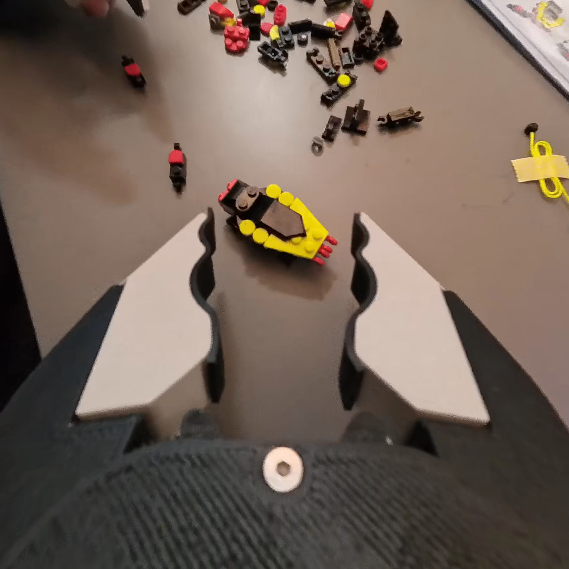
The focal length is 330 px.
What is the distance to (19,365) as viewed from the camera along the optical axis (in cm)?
19.2

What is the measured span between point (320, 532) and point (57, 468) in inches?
1.68

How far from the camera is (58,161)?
0.189 meters

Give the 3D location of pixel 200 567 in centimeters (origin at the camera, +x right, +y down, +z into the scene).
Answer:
(-1.0, 3.4, 4.6)

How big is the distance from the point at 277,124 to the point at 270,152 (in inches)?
0.82

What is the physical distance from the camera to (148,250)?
181 mm

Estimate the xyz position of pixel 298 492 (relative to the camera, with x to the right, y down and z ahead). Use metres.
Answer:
(0.002, 0.030, 0.052)

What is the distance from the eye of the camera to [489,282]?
182 millimetres

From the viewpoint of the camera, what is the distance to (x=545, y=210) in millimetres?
190

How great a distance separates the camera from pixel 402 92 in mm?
203

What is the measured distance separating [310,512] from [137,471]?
0.026 m

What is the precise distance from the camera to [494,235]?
0.611 ft

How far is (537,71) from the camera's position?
8.17 inches

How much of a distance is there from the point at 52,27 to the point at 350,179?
0.762ft

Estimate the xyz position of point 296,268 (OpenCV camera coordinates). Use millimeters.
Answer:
(7, -11, 181)

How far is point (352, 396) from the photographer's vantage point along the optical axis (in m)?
0.082
